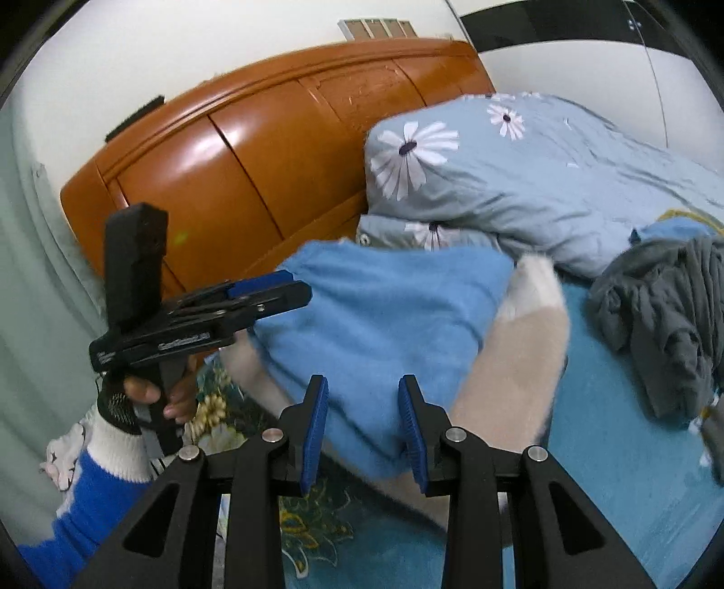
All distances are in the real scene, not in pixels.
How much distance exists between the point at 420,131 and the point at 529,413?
598 millimetres

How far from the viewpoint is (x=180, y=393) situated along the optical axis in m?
0.171

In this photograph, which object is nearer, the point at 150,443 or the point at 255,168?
the point at 150,443

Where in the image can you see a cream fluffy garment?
[511, 376]

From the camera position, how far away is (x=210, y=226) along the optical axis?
52.1 centimetres

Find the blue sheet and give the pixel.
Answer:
(633, 476)

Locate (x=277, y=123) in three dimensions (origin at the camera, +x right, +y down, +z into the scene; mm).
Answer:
(-202, -454, 535)

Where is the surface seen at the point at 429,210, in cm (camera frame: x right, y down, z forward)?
(13.7, -20.6, 52.5)

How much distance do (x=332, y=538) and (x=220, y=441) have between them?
262 mm

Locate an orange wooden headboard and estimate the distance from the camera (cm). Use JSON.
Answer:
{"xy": [254, 159], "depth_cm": 52.8}

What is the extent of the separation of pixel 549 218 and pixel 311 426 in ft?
1.533

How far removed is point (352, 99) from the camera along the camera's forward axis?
613mm

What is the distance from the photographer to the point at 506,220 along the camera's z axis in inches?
16.31

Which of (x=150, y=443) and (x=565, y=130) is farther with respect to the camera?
(x=565, y=130)

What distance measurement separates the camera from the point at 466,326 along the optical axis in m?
0.158

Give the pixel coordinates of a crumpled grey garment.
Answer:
(669, 317)

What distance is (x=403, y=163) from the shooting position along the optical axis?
0.523 metres

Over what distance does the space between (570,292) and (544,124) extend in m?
0.636

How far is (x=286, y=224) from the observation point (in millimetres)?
618

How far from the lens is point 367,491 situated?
259 millimetres

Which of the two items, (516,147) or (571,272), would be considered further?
(516,147)
